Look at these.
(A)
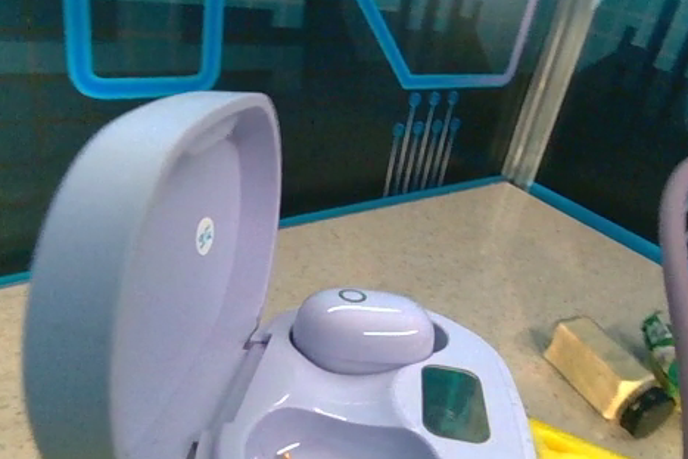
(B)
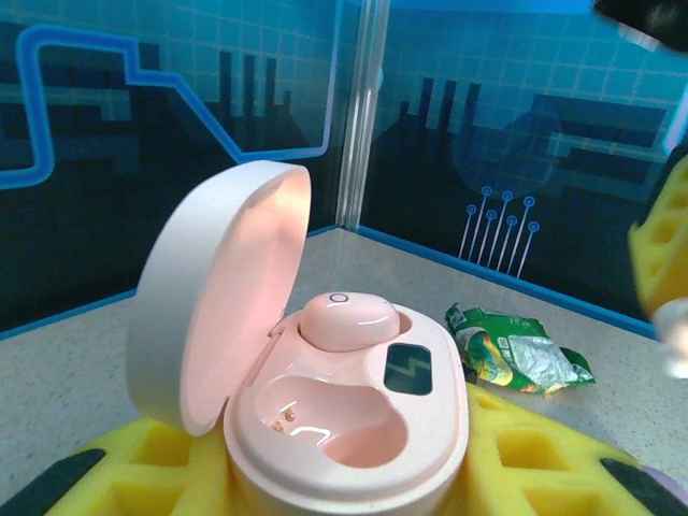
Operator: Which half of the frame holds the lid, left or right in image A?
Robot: right
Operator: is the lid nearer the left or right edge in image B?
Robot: left
